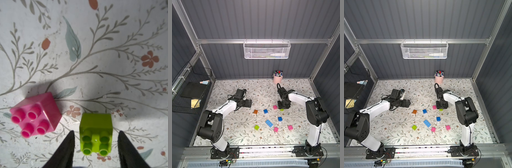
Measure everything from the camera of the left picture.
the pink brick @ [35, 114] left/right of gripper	Left
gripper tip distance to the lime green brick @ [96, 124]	1.3 cm
